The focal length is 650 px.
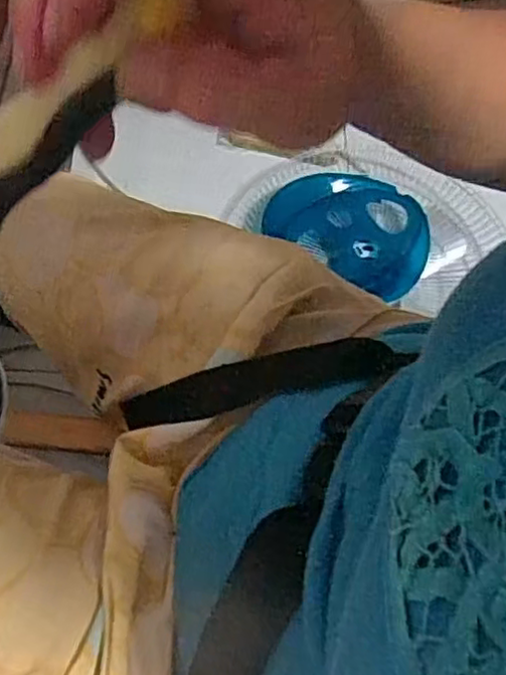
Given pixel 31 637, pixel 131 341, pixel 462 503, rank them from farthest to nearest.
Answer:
pixel 131 341, pixel 31 637, pixel 462 503

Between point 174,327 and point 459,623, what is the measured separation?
29.7cm

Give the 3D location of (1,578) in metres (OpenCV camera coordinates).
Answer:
(-0.130, 0.121, 0.348)

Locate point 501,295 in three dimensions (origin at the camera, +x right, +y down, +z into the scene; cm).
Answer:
(9.2, -1.9, 26.3)

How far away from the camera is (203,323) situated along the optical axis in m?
0.461

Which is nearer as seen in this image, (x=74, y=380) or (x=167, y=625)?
(x=167, y=625)

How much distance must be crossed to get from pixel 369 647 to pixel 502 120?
8.17 inches

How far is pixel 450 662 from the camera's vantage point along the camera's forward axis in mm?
199

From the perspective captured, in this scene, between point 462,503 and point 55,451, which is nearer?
point 462,503

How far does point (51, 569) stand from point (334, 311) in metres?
0.243

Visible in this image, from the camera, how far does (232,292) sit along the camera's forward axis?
0.476 meters

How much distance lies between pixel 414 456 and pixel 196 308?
10.08 inches

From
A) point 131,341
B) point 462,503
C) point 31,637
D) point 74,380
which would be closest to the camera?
point 462,503

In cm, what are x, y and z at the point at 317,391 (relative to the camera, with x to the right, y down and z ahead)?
(3.3, 2.6, 37.5)

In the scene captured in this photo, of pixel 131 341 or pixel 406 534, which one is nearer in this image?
pixel 406 534

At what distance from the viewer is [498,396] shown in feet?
0.765

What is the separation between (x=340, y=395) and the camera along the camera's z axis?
0.350 metres

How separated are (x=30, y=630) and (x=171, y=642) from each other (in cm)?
7.1

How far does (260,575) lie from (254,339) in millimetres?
163

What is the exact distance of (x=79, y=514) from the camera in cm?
40.0

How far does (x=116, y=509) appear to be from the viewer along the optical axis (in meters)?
0.393

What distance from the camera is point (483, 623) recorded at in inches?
7.89

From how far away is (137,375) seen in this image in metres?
0.481
